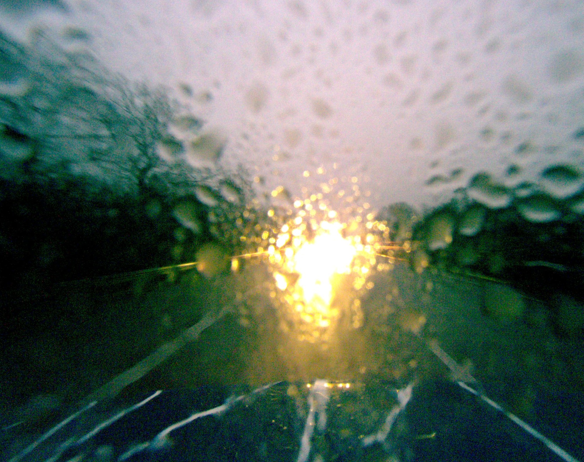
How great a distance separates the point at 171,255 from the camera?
19.9m

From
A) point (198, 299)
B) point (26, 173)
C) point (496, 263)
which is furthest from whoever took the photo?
point (26, 173)

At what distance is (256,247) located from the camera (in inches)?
1700

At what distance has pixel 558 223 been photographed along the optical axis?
4581 centimetres

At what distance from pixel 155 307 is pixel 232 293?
235 centimetres

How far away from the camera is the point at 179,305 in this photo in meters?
8.10

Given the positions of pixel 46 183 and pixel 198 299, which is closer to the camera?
pixel 198 299

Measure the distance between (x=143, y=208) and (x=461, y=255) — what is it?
135 feet

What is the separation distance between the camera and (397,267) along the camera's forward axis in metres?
15.6

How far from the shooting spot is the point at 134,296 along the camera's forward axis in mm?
9779

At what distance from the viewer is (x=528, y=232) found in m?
42.4

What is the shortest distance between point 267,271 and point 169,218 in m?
42.9

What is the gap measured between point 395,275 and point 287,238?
65.0 m

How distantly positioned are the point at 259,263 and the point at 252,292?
1417cm

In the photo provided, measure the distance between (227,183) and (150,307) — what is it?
61298mm

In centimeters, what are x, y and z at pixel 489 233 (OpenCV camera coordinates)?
(4258, 61, 5416)

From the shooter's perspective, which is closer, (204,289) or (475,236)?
(204,289)

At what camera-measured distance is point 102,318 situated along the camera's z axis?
7.15 m

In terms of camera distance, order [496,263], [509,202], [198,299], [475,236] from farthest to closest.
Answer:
1. [475,236]
2. [509,202]
3. [496,263]
4. [198,299]

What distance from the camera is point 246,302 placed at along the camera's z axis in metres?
8.16

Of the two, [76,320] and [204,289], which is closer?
[76,320]

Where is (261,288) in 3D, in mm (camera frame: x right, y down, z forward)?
(-1087, 2186, 10361)

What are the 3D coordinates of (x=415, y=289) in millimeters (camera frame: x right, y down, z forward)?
(4065, 1926, 8448)
